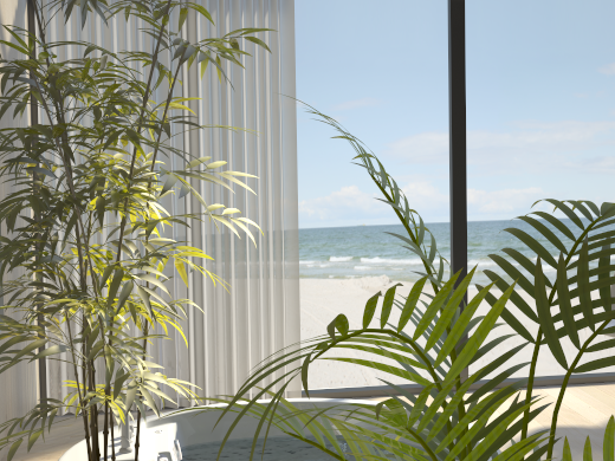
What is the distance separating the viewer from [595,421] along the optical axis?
4.70 metres

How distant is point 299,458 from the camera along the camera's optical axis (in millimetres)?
4239

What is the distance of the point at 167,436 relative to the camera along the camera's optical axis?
4.23 metres

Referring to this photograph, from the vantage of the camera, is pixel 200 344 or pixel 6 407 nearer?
pixel 6 407

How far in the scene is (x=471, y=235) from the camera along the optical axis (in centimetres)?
1568

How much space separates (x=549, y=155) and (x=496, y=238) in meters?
1.48

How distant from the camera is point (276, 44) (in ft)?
16.4

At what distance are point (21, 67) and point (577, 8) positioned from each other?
45.6 feet

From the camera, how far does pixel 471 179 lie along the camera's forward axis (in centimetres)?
1562

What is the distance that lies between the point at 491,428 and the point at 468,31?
46.9ft

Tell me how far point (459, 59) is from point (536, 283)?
3749 mm

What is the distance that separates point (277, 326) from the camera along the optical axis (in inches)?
203

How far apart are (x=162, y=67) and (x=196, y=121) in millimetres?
2361

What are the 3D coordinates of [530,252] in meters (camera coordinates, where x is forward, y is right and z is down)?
(15.63, 3.37, 0.33)

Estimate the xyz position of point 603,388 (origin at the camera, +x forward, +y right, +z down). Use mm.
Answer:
(5337, 1533, 818)

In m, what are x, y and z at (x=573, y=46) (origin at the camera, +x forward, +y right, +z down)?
(15.32, 3.96, -2.75)

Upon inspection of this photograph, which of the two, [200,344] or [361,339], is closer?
[361,339]

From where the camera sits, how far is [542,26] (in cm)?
1536

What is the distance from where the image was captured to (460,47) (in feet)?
17.2

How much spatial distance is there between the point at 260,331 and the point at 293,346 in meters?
0.18

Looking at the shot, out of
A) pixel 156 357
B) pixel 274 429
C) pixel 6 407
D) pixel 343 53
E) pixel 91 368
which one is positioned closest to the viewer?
pixel 91 368

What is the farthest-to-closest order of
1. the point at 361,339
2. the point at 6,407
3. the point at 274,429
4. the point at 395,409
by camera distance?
1. the point at 274,429
2. the point at 6,407
3. the point at 361,339
4. the point at 395,409
